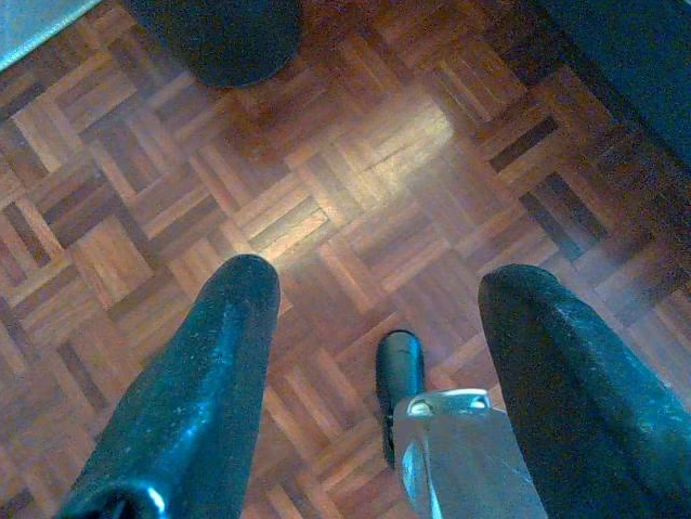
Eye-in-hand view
Work out how far the parquet floor located at (356, 161) is from the camera's viewpoint. Answer: 0.693 meters
In terms of distance from the camera, by what margin does the point at (644, 338) exceed the point at (264, 348)? Answer: 0.552 meters
what depth is the point at (129, 202) at Answer: 0.717 meters
Calculate the distance from the parquet floor located at (356, 161) to the point at (193, 133). Answer: 0.276 meters
